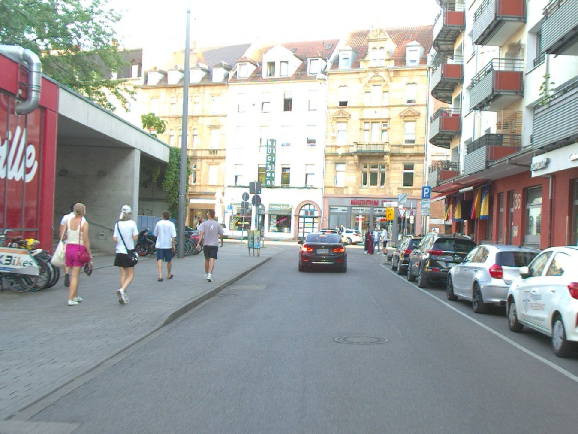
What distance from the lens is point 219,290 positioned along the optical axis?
685 inches

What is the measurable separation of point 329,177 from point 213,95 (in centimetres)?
1656

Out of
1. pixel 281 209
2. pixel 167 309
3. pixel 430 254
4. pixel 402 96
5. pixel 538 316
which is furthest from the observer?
pixel 281 209

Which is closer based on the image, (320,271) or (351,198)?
(320,271)

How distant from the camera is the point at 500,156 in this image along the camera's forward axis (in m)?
26.9

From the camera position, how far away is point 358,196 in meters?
69.4

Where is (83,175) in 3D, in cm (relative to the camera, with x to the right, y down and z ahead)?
(-830, -160, 2876)

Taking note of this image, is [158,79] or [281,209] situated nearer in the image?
[281,209]

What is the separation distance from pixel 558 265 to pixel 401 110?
5960 centimetres

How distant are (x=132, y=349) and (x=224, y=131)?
68.5 metres

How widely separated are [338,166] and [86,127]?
49632mm

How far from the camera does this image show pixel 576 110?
56.8ft

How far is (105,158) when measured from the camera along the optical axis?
28.7 metres

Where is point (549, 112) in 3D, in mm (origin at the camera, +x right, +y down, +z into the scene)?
(7425, -2846, 19294)

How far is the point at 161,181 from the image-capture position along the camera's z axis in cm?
3792

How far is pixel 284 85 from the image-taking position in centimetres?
7372

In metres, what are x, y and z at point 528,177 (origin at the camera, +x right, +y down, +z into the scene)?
(9.14, -1.46, 25.91)

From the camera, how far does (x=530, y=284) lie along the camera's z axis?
1080 cm

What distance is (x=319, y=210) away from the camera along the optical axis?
235ft

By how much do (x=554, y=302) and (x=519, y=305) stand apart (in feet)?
5.69

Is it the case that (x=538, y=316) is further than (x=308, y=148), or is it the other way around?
(x=308, y=148)

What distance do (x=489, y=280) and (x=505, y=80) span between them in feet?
49.7

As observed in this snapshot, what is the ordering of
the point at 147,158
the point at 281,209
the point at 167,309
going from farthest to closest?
1. the point at 281,209
2. the point at 147,158
3. the point at 167,309
